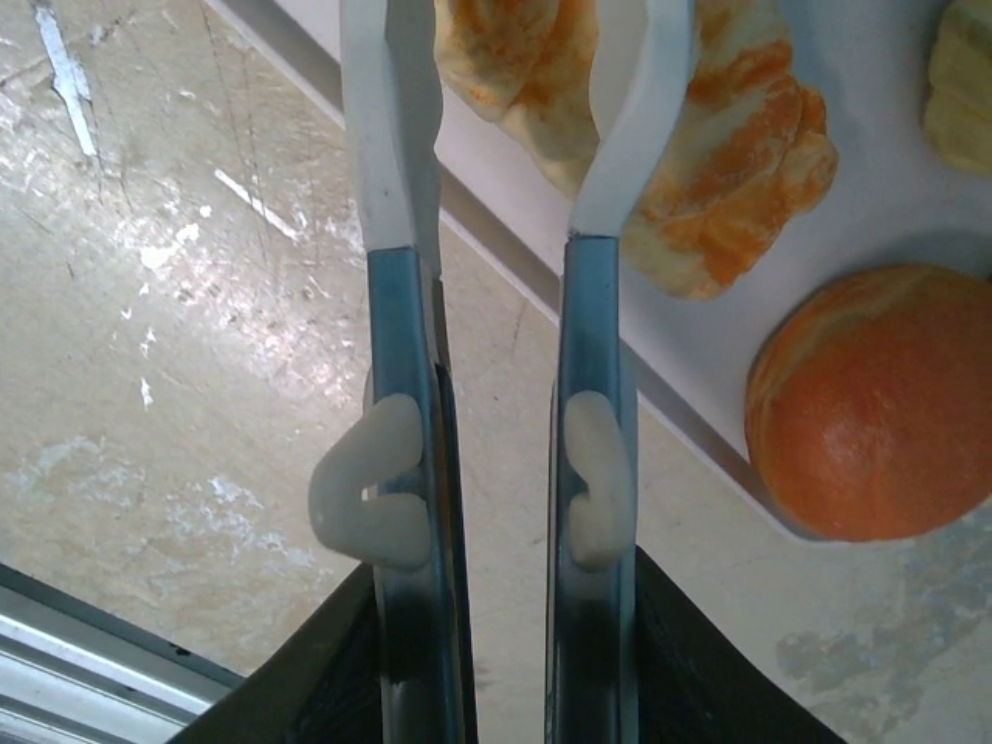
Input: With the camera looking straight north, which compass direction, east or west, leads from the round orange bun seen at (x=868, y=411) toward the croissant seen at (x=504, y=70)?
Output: West.
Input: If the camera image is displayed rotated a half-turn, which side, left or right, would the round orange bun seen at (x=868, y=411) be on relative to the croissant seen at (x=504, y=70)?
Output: Left.
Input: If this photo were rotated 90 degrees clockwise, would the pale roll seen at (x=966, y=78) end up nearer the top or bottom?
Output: Bottom.
